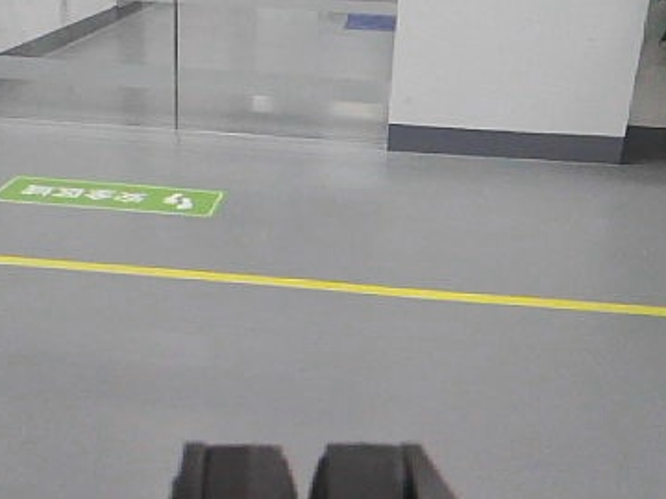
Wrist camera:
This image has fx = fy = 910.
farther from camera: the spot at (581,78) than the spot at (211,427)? yep
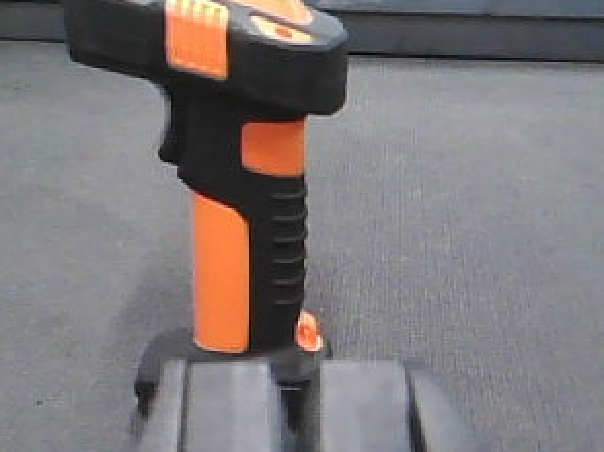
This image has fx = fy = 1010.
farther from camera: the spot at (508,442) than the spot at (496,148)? nope
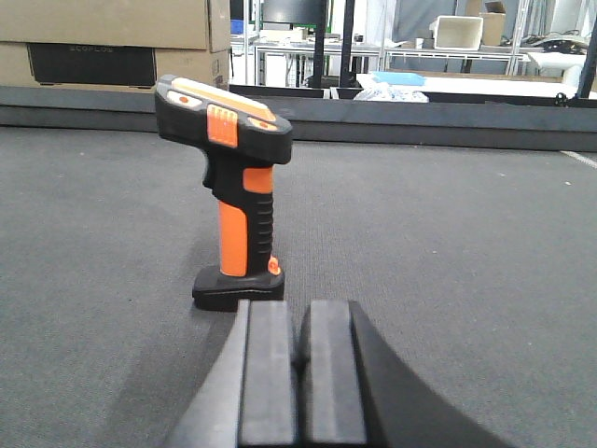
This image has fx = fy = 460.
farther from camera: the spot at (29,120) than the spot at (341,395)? yep
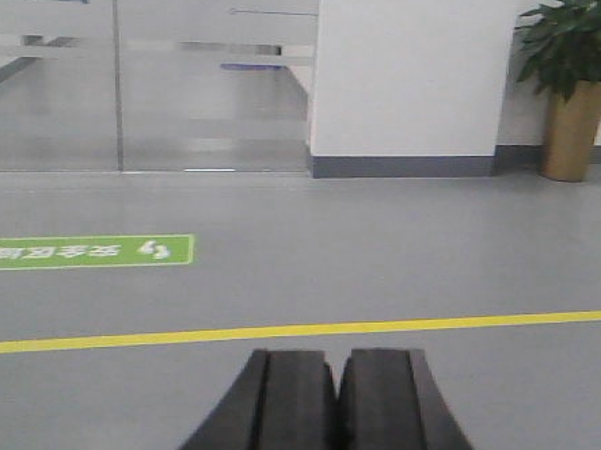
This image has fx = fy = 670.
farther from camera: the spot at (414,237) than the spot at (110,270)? yep
